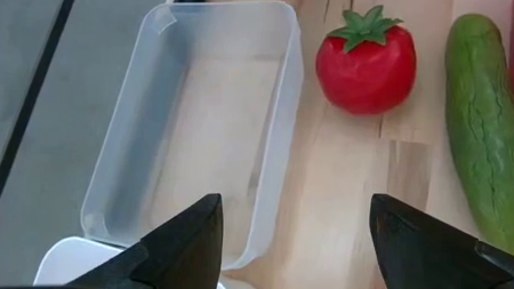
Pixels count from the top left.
Which way along the image's horizontal axis does the white bin located at [199, 138] need to go to meet the green cucumber? Reply with left or right.
right
which way does the green cucumber need to move to get to the round red toy tomato located at [367, 55]? left or right?
left
Direction in the image for moving the green cucumber to the round red toy tomato located at [367, 55]? Answer up or down.
up
Starting at the white bin located at [199, 138] in the picture, would you move down or up to reach the round red toy tomato located at [367, 55]?
up
If the gripper picked up the white bin located at [199, 138], would it bring it closer to the camera or farther from the camera to place it at the green cucumber?
closer
